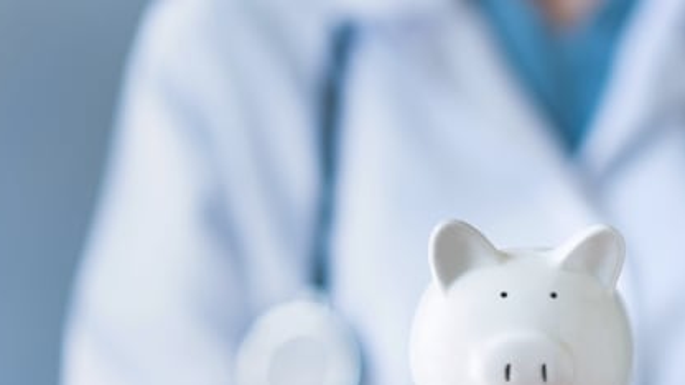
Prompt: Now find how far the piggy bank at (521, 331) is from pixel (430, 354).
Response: about 37 mm

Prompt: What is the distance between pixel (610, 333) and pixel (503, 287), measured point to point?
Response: about 38 mm

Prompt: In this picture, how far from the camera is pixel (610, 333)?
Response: about 635 mm

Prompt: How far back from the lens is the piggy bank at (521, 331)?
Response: about 612 mm

